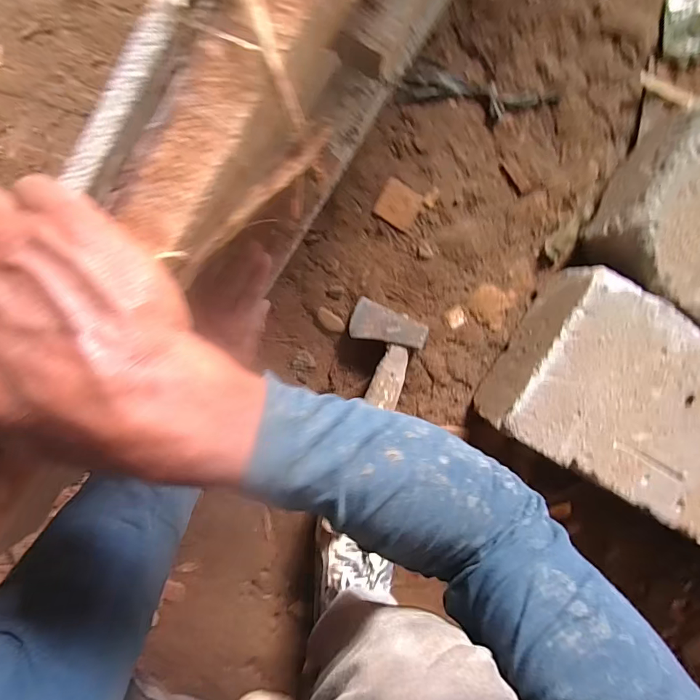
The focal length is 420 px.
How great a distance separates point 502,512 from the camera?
237mm

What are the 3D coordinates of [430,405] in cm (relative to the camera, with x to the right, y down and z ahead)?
(10.3, 7.1, 53.6)

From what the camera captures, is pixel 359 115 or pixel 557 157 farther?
pixel 557 157

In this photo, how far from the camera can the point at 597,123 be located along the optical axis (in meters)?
0.506

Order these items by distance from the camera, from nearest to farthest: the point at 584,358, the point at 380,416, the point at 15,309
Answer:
1. the point at 15,309
2. the point at 380,416
3. the point at 584,358

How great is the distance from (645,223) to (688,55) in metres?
0.240

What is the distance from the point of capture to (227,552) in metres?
0.548

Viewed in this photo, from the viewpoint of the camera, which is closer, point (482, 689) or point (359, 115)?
point (482, 689)

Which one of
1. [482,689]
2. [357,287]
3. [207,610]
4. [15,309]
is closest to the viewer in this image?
[15,309]

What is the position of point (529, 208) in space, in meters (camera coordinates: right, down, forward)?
(0.219, -0.172, 0.518)

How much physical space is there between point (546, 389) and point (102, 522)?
41.9cm

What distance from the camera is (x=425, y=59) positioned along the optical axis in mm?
481

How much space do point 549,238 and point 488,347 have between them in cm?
15.1

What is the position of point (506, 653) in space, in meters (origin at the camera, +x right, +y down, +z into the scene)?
(0.074, 0.144, 0.198)

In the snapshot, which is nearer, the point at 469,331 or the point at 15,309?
the point at 15,309

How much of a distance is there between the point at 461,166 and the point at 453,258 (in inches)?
4.22

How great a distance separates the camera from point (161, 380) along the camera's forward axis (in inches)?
6.00

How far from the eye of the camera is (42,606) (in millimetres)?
237

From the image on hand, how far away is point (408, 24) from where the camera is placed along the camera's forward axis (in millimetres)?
292

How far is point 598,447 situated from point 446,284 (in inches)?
9.68

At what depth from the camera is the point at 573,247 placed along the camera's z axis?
1.708ft

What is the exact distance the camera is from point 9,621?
22.6 cm

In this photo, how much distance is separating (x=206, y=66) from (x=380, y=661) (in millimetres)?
277
